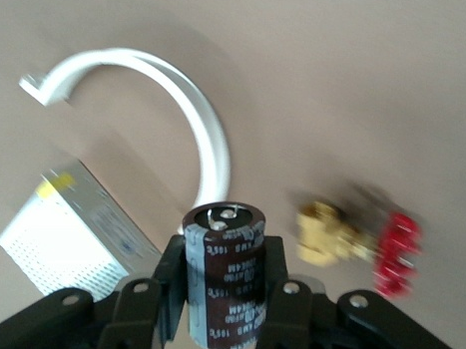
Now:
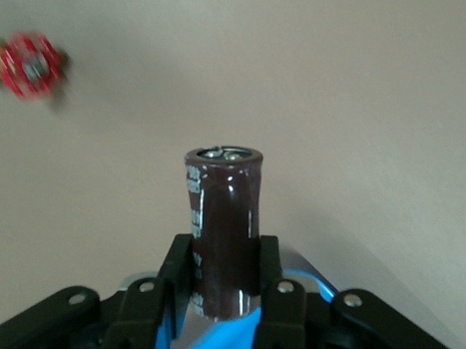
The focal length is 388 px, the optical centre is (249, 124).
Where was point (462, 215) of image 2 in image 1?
out of view
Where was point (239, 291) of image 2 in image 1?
moved
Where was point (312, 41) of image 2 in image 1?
out of view
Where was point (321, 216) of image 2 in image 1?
out of view
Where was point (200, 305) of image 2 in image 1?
moved
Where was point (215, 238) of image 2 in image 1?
moved
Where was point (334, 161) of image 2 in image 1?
out of view
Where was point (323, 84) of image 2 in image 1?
out of view
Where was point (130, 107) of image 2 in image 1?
out of view
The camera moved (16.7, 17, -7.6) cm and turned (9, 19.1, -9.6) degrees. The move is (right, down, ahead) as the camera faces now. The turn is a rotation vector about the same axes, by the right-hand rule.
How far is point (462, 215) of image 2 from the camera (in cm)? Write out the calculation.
Same point in image 1: out of view, so can't triangulate
Estimated depth ≈ 33.1 cm
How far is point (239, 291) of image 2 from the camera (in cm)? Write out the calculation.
Same point in image 1: it moved, so can't triangulate
Estimated depth ≈ 14.6 cm
